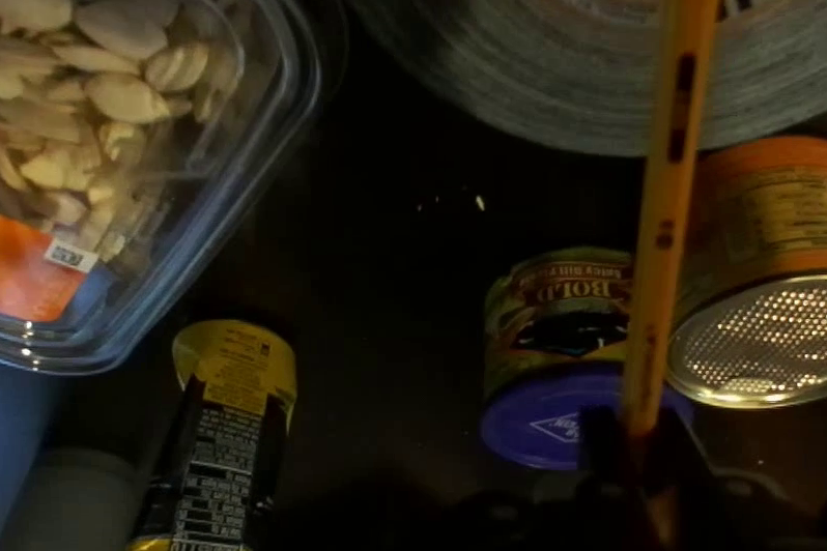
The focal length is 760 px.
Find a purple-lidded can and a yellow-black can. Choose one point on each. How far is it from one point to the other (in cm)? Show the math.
Purple-lidded can: at (535, 410), depth ≈ 29.7 cm
Yellow-black can: at (208, 488), depth ≈ 30.8 cm
Gap across the image ≈ 13.5 cm
Depth gap = 30.8 - 29.7 = 1.1 cm
Distance = sqrt(gap across the image^2 + depth gap^2) = sqrt(13.5^2 + 1.1^2) = 13.5 cm
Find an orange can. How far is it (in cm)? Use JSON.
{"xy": [788, 222], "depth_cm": 23.7}
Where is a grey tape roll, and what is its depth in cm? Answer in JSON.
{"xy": [546, 94], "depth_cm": 18.8}
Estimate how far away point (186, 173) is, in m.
0.187
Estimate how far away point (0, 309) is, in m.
0.229
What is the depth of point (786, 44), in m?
0.176
